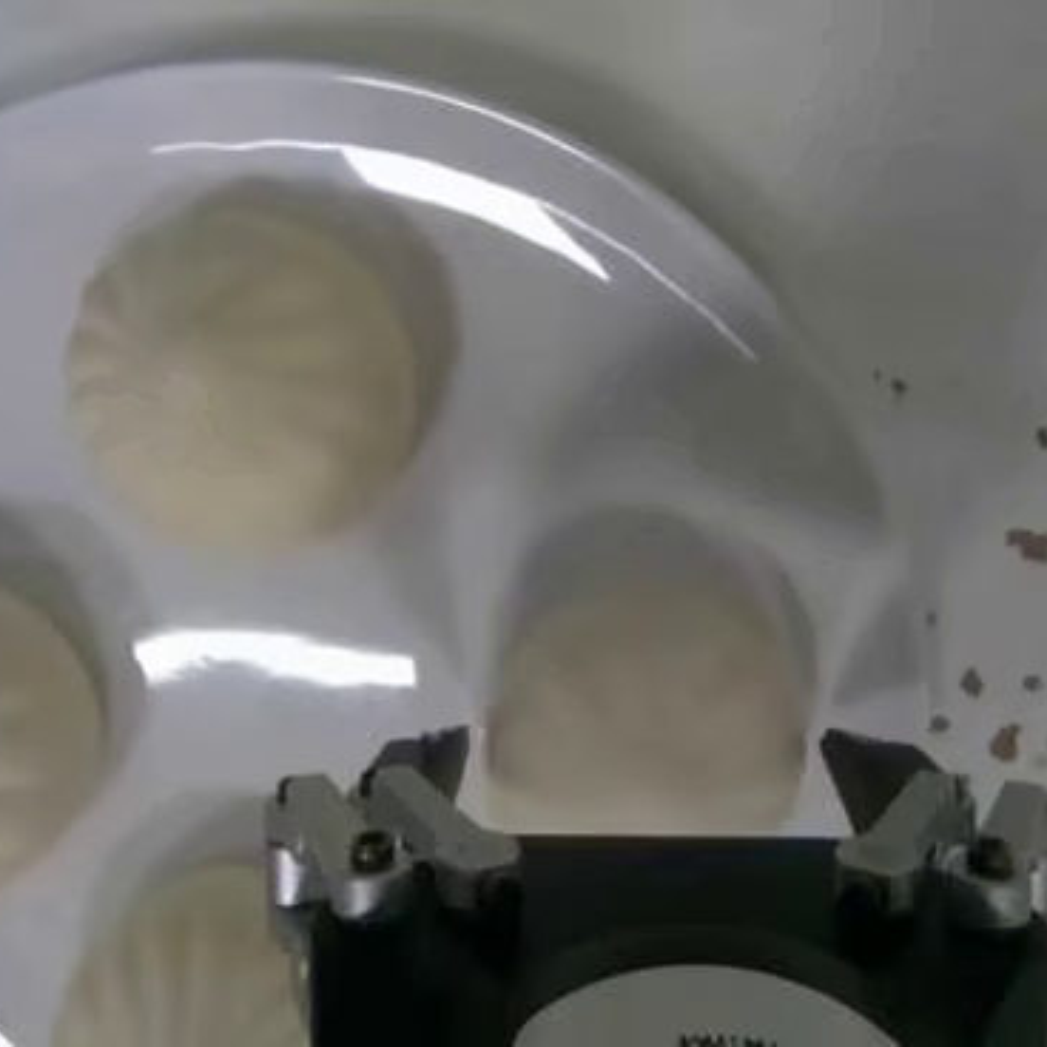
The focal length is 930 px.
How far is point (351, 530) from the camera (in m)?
0.237
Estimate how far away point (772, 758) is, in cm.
23.7
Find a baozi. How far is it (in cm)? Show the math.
Position in the image: (254, 365)
Edges: (66, 365), (448, 365)
Span in pixels = 448 - 66 = 382 px
Real span ~ 8.4 cm
Distance = focal length * real span / span in pixels = 930 * 8.4 / 382 = 20.5 cm
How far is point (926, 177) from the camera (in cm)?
25.1
